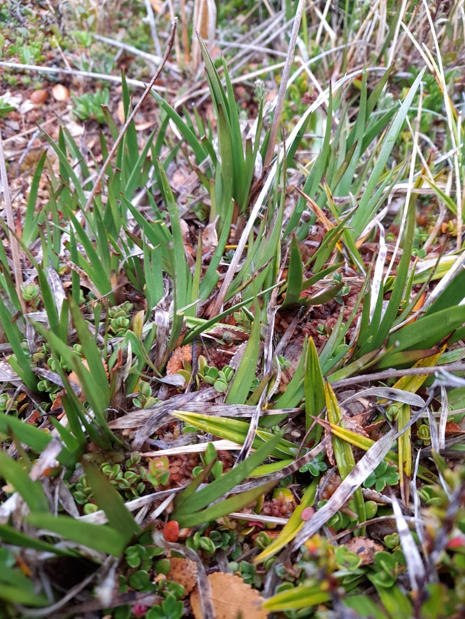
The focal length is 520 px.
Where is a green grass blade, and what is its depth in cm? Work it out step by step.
Pixel: (382, 160)
Opposite edges: (353, 234), (424, 68)
Size in the image = sqrt((424 - 353)**2 + (234 - 68)**2) = 181 px
True size ~ 9.3 cm
Depth = focal length * true size / size in the image = 520 * 9.3 / 181 = 26.7 cm
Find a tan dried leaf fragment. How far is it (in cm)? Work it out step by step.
Pixel: (364, 548)
Opposite edges: (347, 541), (383, 549)
Size in the image = sqrt((383 - 347)**2 + (549 - 541)**2) = 37 px
True size ~ 1.4 cm
Depth = focal length * true size / size in the image = 520 * 1.4 / 37 = 19.7 cm
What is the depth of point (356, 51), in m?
0.37
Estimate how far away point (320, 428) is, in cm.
21.6
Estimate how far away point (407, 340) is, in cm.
21.8
